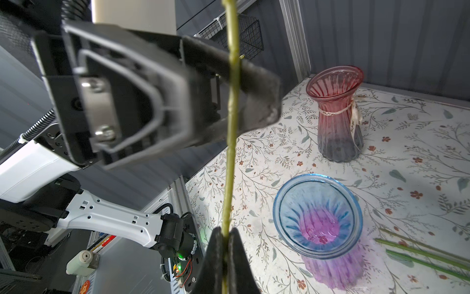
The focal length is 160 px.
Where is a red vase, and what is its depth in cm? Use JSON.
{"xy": [332, 87], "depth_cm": 37.4}
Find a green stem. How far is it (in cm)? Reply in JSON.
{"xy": [394, 234], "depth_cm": 31.2}
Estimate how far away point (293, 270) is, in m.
0.355
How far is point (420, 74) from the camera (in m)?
0.447
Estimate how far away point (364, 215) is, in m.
0.352
